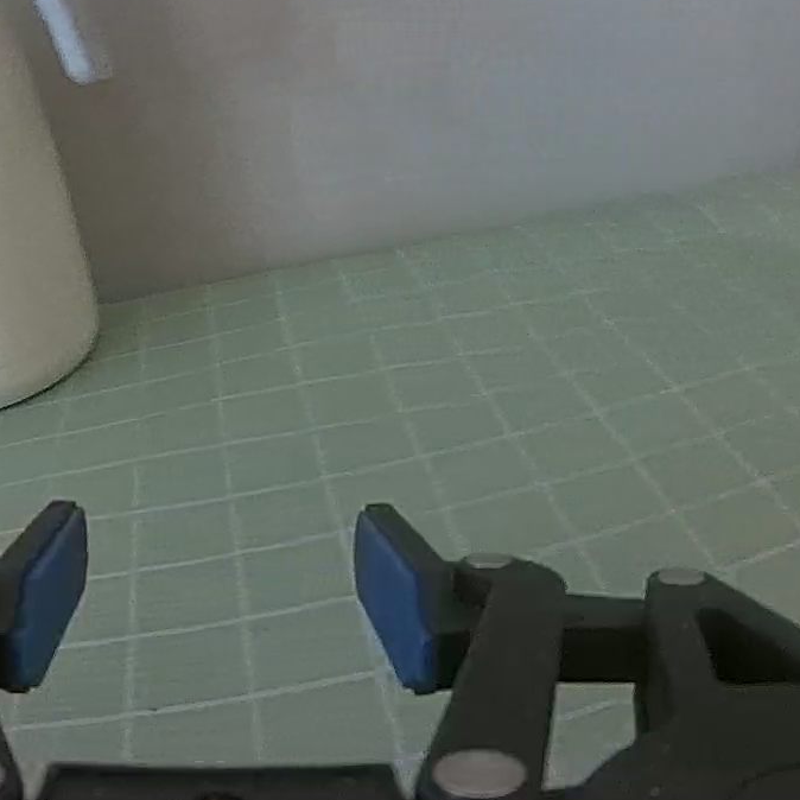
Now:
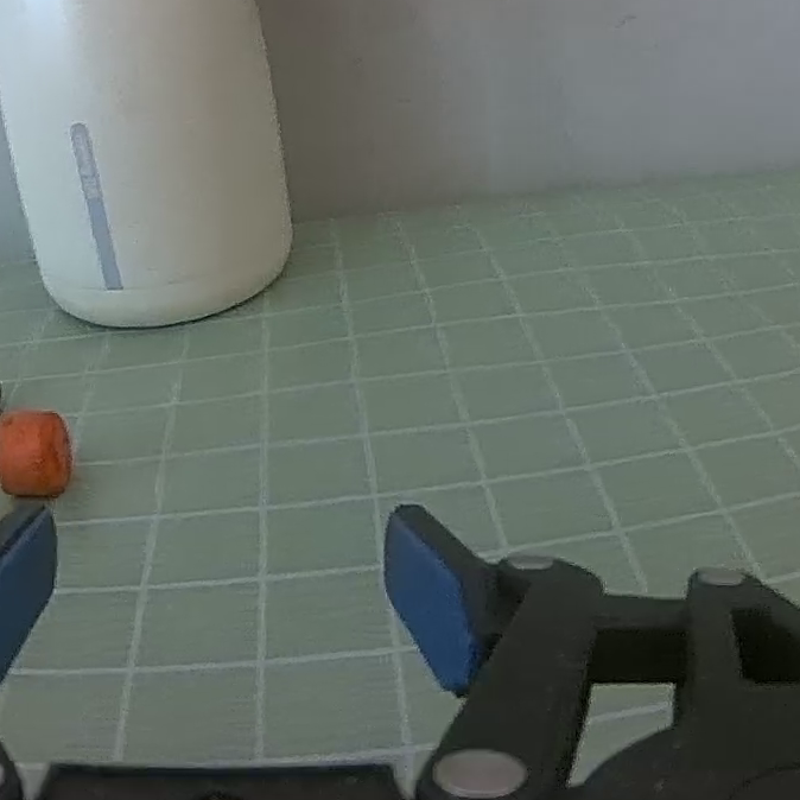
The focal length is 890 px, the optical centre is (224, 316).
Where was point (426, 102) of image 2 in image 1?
[231, 177]
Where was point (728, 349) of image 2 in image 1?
[508, 403]
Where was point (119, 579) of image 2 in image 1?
out of view
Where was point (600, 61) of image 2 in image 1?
[402, 119]
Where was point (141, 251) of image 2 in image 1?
out of view
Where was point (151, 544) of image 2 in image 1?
out of view
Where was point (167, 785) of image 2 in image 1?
on the gripper
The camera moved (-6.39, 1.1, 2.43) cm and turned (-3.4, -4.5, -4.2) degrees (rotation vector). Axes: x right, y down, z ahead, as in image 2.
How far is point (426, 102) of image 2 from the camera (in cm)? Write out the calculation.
Match in image 1: (231, 177)
Lens distortion: too large to triangulate
Estimated depth ≈ 48.9 cm
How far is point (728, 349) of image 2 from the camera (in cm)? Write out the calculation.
Match in image 1: (508, 403)
Lens distortion: too large to triangulate
Estimated depth ≈ 32.3 cm
